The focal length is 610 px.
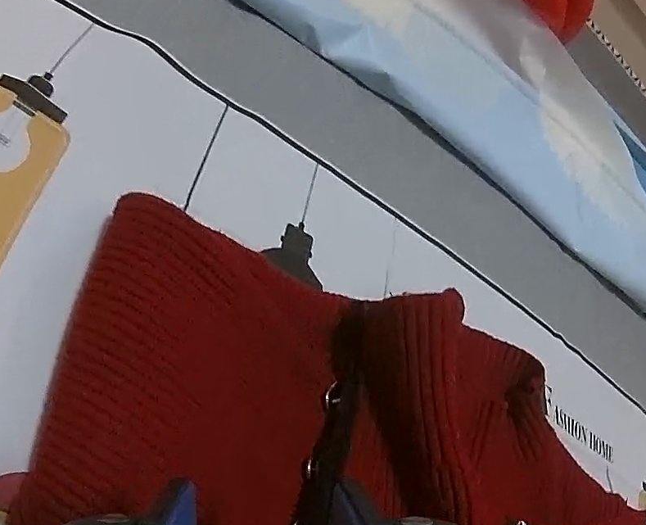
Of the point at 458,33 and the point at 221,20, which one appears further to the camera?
the point at 458,33

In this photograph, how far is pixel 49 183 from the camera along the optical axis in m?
0.265

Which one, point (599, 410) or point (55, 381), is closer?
point (55, 381)

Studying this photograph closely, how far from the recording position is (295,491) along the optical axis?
0.867 ft

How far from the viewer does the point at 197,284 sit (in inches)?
10.59

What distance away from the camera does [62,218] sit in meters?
0.262

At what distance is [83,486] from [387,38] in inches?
16.22

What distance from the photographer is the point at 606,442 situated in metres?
0.489

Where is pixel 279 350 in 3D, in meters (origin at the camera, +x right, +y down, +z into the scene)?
(-0.020, 0.042, 0.285)

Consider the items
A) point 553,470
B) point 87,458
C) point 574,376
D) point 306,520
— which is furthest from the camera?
point 574,376

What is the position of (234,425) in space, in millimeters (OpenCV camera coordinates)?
(-38, 71, 256)

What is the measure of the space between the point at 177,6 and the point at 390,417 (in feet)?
0.943

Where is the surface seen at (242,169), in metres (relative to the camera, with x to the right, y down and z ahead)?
(-0.045, -0.054, 0.346)

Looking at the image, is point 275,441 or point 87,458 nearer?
point 87,458

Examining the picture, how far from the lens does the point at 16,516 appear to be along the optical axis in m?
0.186

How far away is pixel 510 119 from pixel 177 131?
358 millimetres

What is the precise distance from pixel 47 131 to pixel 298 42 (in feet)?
0.726

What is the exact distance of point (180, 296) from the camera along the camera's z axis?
0.263m

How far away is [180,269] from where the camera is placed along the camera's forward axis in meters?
0.267

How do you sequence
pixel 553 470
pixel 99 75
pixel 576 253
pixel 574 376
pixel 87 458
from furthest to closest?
pixel 576 253
pixel 574 376
pixel 553 470
pixel 99 75
pixel 87 458

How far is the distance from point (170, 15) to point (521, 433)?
1.167 ft

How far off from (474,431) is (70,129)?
28.8 centimetres

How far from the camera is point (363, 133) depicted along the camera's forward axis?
43.2 cm
